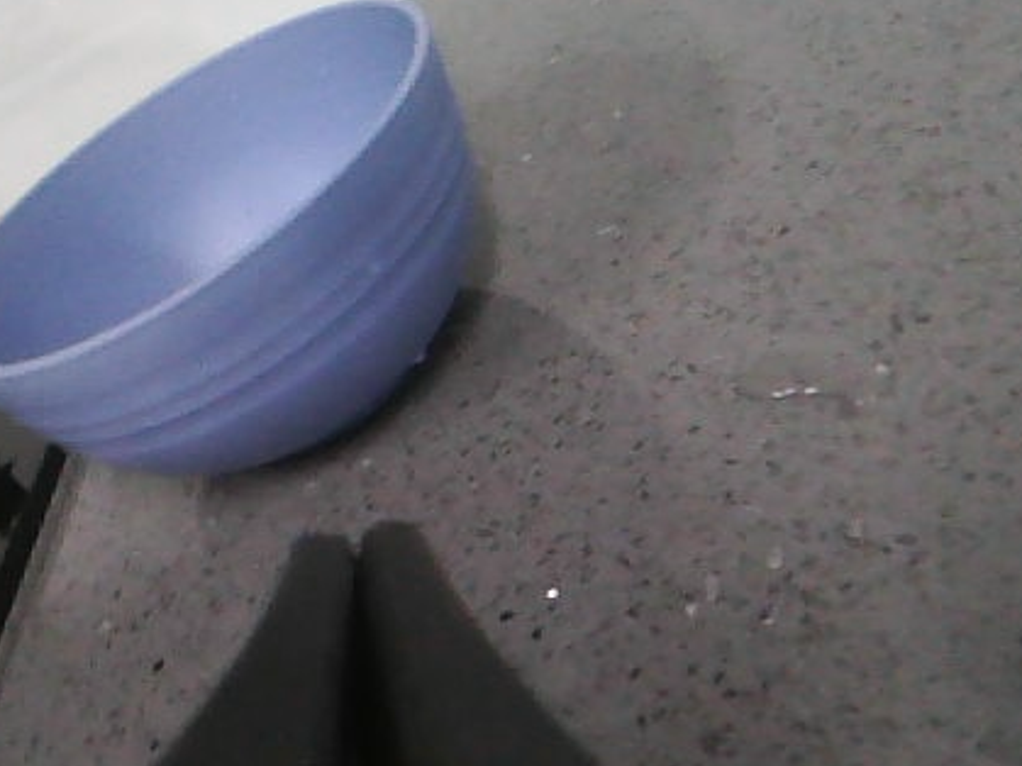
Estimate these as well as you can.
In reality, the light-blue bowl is 12 centimeters wide.
